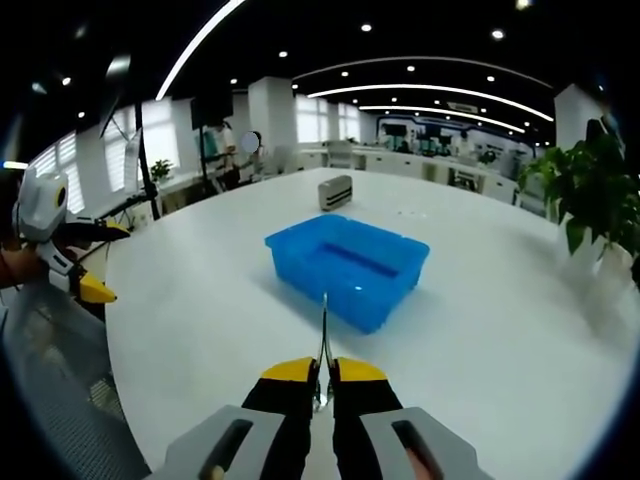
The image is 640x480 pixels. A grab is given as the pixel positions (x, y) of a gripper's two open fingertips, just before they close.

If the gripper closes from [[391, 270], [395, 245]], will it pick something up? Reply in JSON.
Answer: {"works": false, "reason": "off_balance"}

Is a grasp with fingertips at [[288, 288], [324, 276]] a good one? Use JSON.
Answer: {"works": true}

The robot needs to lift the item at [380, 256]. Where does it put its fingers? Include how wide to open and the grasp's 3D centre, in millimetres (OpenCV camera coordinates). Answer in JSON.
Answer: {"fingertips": [[383, 282], [429, 299]], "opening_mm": 55, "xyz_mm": [89, 36, 211]}

